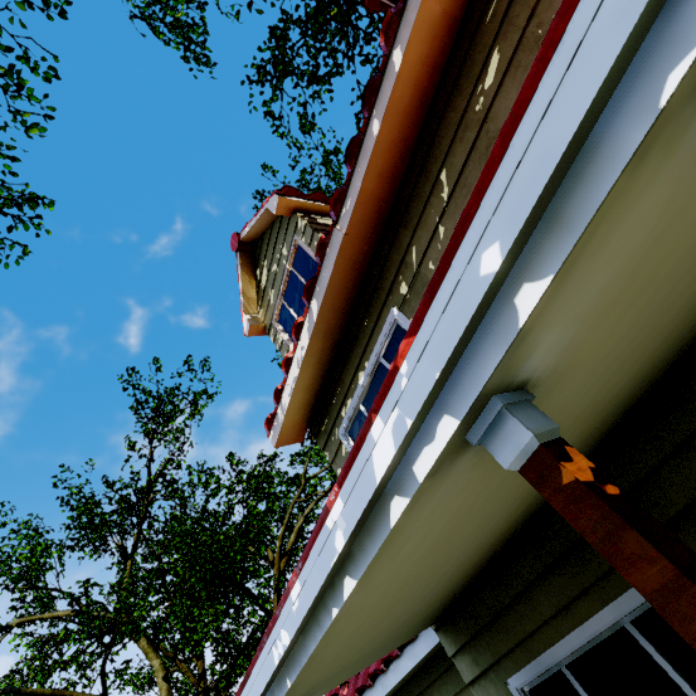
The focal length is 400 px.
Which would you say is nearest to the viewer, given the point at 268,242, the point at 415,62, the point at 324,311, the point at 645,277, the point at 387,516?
the point at 645,277

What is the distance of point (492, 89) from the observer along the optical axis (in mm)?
3356

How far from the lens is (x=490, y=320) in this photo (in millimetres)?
1235

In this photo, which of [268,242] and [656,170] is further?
[268,242]

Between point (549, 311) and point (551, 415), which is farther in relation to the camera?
point (551, 415)

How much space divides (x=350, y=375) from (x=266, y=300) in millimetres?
2633

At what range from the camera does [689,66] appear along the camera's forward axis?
0.85m

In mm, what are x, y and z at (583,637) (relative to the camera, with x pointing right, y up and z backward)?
(1719, -2120, -2963)

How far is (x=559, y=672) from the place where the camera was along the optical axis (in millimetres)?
3178

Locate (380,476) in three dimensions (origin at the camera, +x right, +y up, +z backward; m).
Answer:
(0.13, -0.51, -1.58)

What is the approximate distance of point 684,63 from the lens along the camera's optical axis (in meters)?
0.85

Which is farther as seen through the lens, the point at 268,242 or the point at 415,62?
the point at 268,242

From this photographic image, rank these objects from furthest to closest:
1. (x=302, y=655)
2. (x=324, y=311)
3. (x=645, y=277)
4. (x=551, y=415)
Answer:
(x=324, y=311), (x=302, y=655), (x=551, y=415), (x=645, y=277)

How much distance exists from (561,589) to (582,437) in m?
1.51

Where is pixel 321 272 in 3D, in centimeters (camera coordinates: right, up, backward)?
(-31, 87, -464)

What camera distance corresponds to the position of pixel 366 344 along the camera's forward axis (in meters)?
4.83

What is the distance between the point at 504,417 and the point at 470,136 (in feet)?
10.1

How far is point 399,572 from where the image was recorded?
213cm

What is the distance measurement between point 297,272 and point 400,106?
2.90m

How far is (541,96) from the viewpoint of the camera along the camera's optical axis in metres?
1.02

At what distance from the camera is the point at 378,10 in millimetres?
5264

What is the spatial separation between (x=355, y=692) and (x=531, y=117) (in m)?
7.57

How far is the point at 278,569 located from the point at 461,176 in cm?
1833
